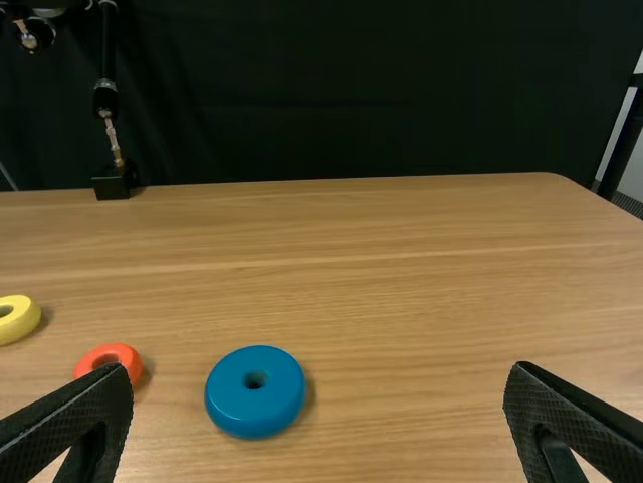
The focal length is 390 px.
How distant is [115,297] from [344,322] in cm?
21.7

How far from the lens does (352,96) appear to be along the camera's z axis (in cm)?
66.6

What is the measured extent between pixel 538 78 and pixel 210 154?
1.934 ft

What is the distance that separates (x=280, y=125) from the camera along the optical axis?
684 millimetres

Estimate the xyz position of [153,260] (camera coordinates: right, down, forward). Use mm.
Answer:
(-176, 18, 422)

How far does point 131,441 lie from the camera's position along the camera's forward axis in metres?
0.243

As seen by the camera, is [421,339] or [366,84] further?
[366,84]

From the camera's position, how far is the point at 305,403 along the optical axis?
0.878ft

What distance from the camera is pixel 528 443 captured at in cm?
8.4

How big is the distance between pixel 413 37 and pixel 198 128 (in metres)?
0.389

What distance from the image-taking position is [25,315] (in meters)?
0.319

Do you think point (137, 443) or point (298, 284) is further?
point (298, 284)

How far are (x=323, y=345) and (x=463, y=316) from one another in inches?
5.08

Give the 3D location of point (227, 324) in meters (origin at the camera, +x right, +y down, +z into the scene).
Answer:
(-0.075, 0.070, 0.336)

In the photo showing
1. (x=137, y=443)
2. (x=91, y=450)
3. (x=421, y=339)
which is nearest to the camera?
(x=91, y=450)

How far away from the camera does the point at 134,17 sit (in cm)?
58.9

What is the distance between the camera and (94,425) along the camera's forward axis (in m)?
0.081

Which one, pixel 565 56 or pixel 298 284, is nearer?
pixel 298 284

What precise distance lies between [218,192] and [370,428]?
41.9 centimetres

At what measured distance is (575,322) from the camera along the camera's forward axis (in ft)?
1.103

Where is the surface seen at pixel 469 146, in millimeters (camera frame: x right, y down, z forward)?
(288, -181, 724)

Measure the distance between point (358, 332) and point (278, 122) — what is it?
466mm

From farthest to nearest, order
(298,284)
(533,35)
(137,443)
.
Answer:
(533,35) > (298,284) > (137,443)
